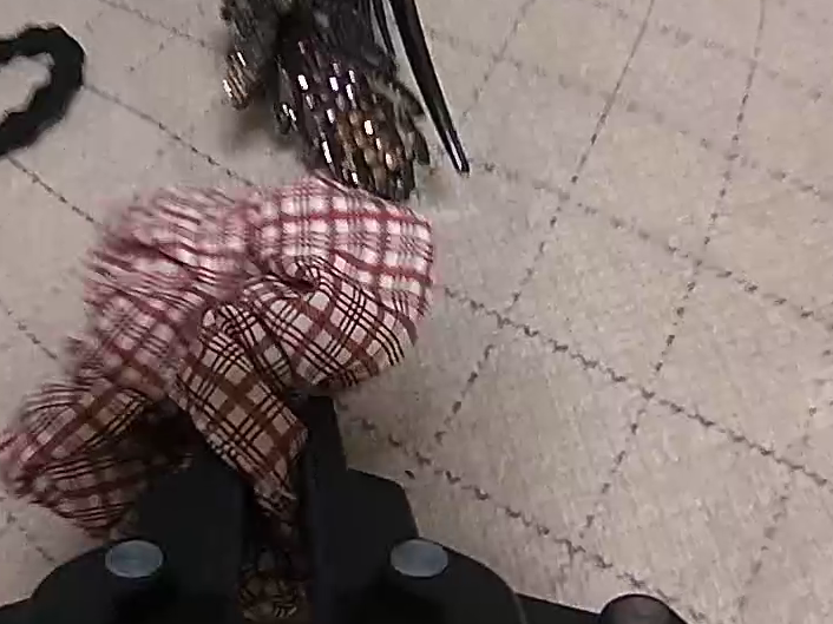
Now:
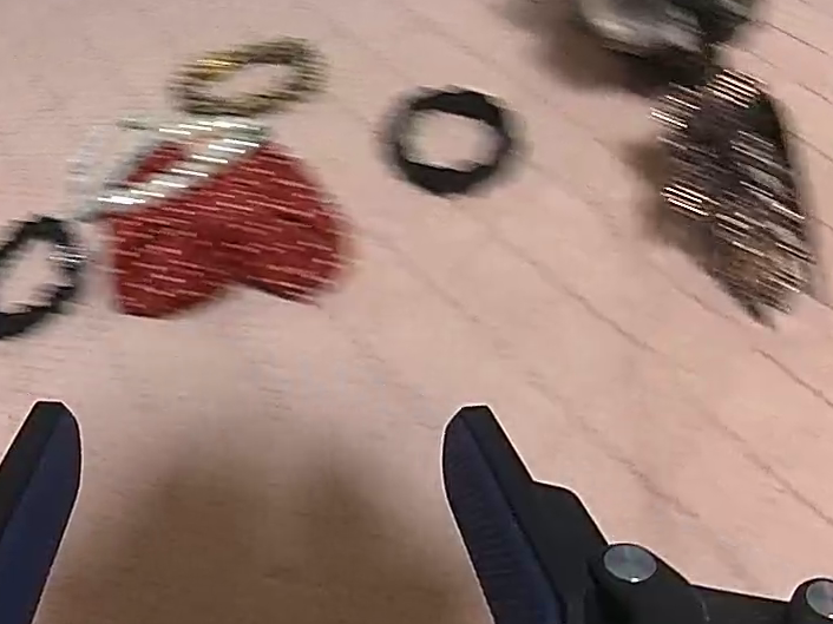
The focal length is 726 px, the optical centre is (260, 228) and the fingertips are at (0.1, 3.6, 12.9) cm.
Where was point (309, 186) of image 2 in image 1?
out of view
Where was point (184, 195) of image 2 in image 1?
out of view
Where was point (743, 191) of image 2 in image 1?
[308, 44]
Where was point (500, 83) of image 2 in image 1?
[78, 6]
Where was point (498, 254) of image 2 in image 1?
[40, 209]
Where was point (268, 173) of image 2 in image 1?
out of view
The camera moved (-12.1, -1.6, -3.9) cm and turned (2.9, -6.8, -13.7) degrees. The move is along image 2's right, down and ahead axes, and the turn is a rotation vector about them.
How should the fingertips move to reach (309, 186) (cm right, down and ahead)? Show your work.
Same point in image 1: out of view, so can't triangulate
Depth: about 25.5 cm
Right of the camera = (x - centre x) * depth / focal length = (309 - 260) * 25.5 / 726 = 1.7 cm
Down from the camera = (y - centre y) * depth / focal length = (186 - 228) * 25.5 / 726 = -1.5 cm
From the fingertips = (right, down, depth) - fingertips = (1.7, -1.5, 25.5) - (0.1, 3.6, 12.9) = (1.6, -5.1, 12.6) cm
Between the fingers? no
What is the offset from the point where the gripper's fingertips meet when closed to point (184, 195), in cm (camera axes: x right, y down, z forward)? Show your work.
Same point in image 1: out of view, so can't triangulate
Depth: about 26.0 cm
Right of the camera = (x - centre x) * depth / focal length = (184 - 260) * 26.0 / 726 = -2.7 cm
Down from the camera = (y - centre y) * depth / focal length = (195 - 228) * 26.0 / 726 = -1.2 cm
From the fingertips = (right, down, depth) - fingertips = (-2.7, -1.2, 26.0) - (0.1, 3.6, 12.9) = (-2.8, -4.8, 13.1) cm
Between the fingers? no
